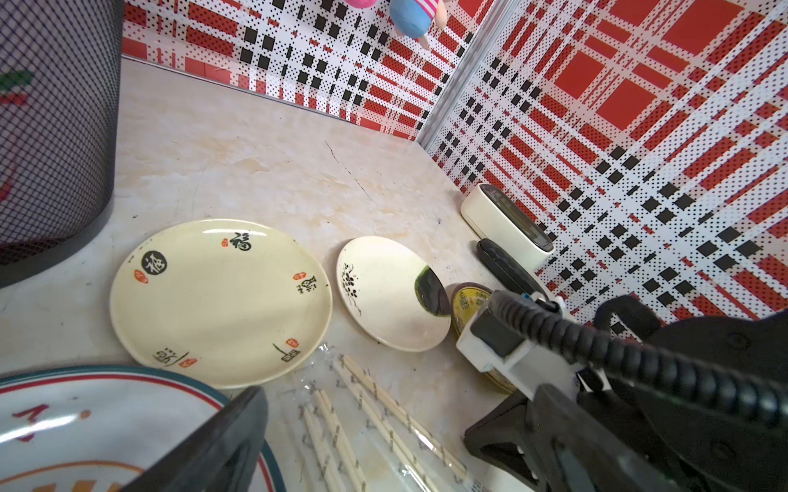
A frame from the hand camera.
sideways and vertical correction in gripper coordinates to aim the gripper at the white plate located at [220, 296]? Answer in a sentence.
Move the gripper 0.144 m to the left and 0.049 m down.

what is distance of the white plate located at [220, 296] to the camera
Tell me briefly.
Roughly 0.225 m from the viewpoint.

